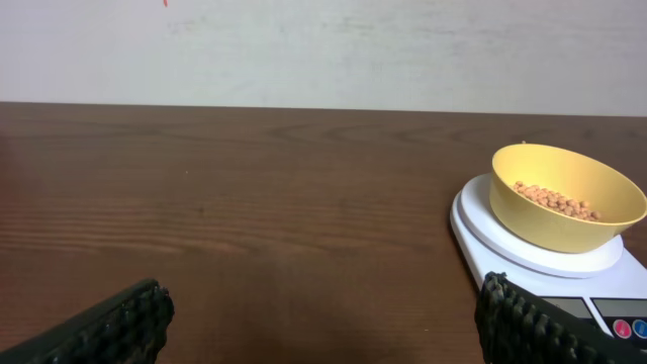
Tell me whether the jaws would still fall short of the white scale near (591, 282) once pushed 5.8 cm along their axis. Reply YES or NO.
YES.
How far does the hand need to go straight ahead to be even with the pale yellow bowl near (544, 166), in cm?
The pale yellow bowl is 24.0 cm ahead.
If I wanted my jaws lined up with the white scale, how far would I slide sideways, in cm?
Best guess: 22.1 cm right.
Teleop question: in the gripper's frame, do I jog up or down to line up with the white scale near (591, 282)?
It's down in the gripper's frame.
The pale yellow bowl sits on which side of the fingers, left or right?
Pretty sure it's right.
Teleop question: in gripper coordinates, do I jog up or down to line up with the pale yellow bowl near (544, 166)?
The gripper should go down.
